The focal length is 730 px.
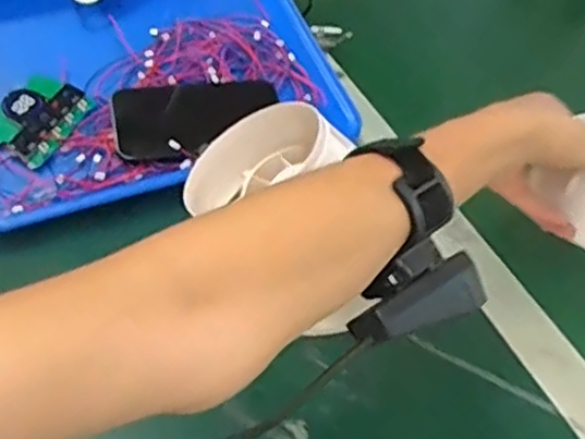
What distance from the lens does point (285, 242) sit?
0.311 metres

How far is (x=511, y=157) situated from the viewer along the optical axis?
1.448ft

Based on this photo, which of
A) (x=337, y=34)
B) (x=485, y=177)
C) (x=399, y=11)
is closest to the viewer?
(x=485, y=177)

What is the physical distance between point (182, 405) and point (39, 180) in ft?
1.083

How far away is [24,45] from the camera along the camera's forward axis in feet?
2.061

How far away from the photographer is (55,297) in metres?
0.249

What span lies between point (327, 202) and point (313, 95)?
0.336 metres

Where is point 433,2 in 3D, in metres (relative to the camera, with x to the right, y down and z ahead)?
(0.180, -0.282, 0.956)

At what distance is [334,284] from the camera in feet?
1.111

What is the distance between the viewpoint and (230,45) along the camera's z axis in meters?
0.664

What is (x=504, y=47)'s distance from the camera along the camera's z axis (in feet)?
3.317

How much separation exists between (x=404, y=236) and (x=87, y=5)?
0.418 meters

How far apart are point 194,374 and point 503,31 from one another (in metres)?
0.850

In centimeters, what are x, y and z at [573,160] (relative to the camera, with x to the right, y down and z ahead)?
(17.6, -3.9, 49.4)

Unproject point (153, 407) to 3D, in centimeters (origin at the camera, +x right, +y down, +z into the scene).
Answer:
(-5.3, 7.1, 27.7)

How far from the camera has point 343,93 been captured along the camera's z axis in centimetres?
65.1

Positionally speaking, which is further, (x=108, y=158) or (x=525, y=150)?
(x=108, y=158)

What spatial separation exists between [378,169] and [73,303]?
6.75 inches

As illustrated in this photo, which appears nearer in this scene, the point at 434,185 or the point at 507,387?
the point at 434,185

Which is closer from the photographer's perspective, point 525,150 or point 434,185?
point 434,185

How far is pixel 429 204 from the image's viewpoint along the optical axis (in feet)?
1.227

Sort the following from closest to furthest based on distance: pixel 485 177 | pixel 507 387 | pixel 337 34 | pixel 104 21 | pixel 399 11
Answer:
pixel 485 177
pixel 507 387
pixel 104 21
pixel 337 34
pixel 399 11

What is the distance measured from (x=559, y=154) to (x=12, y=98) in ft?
1.360
